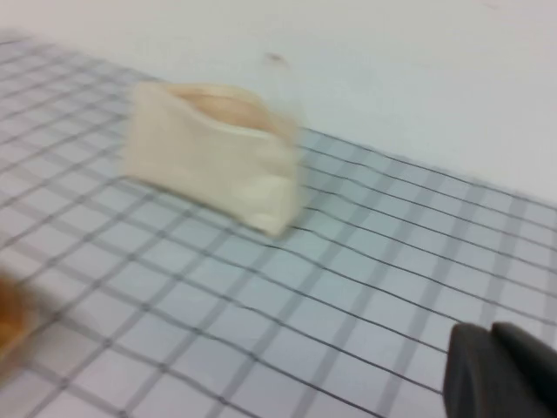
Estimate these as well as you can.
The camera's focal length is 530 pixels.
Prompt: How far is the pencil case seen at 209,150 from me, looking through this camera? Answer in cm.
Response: 48.5 centimeters

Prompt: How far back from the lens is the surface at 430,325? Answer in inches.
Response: 17.2 inches

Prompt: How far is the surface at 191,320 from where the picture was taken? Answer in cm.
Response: 40.7 centimeters

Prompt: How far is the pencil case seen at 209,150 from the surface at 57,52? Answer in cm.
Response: 44.5 centimeters

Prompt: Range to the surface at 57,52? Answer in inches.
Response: 31.2 inches

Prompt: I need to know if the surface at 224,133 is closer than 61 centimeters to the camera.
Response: Yep

